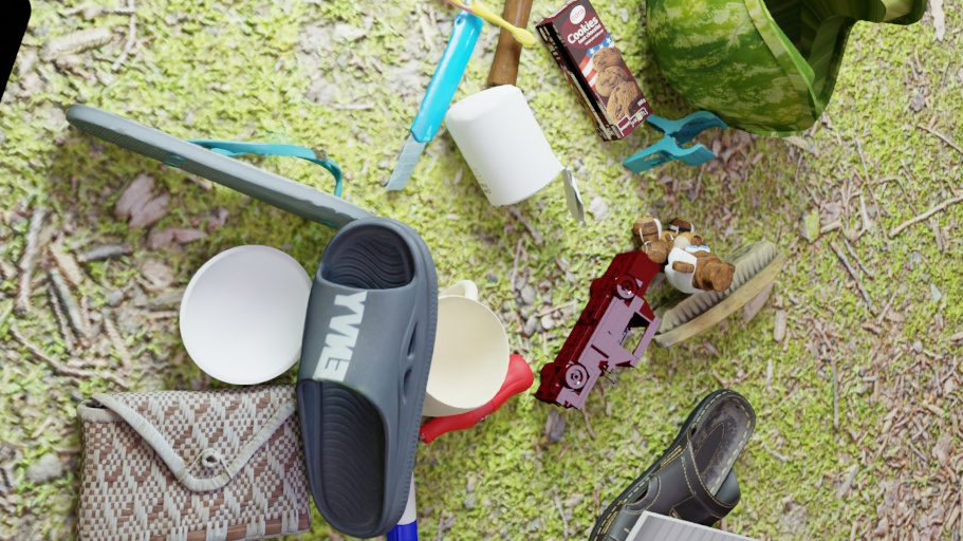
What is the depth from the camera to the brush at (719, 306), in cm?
104.3
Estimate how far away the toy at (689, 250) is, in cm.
99.2
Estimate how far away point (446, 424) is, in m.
0.880
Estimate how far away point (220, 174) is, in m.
0.740
